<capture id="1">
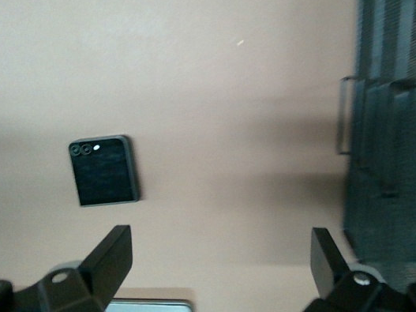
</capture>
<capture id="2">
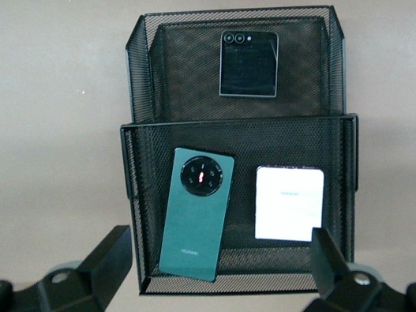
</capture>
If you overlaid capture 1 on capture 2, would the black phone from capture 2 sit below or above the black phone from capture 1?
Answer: above
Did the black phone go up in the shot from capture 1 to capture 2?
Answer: yes
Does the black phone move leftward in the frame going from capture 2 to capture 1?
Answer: yes
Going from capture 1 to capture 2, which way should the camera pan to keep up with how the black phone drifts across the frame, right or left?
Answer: right
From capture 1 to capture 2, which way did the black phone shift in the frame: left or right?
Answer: right
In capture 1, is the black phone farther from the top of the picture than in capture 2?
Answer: yes
